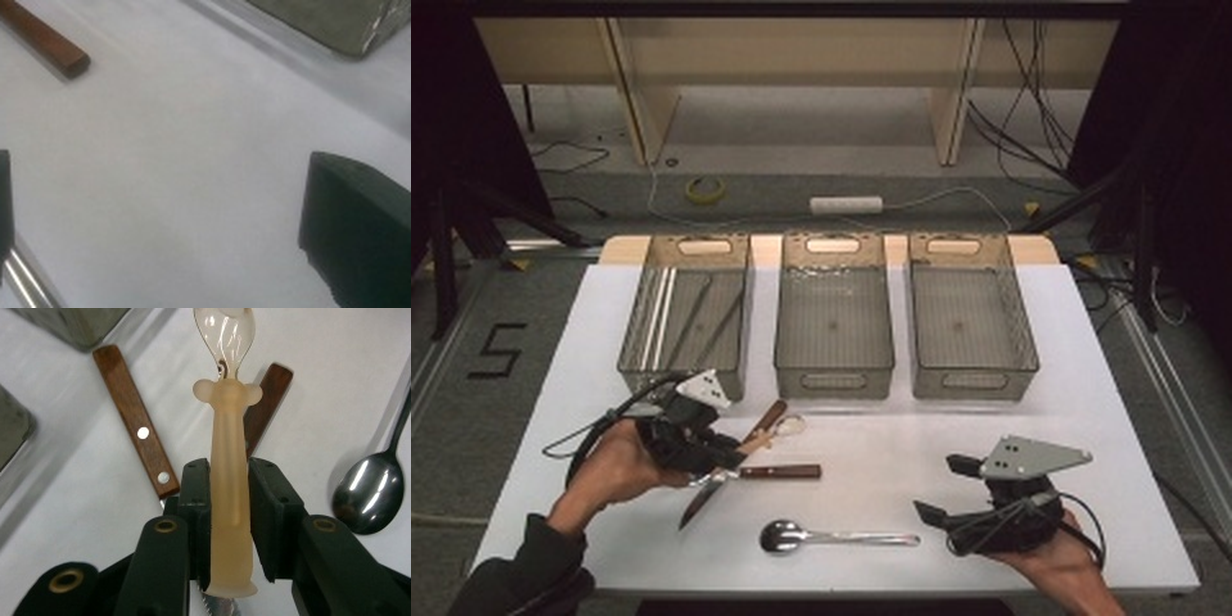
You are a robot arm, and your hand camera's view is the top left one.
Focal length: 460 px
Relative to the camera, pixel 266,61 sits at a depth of 25 cm.
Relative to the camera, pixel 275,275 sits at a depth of 18 cm.
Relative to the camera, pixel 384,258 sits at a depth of 8 cm.
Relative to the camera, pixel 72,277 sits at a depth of 17 cm.
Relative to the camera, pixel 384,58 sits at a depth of 26 cm.
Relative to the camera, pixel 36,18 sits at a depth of 25 cm.
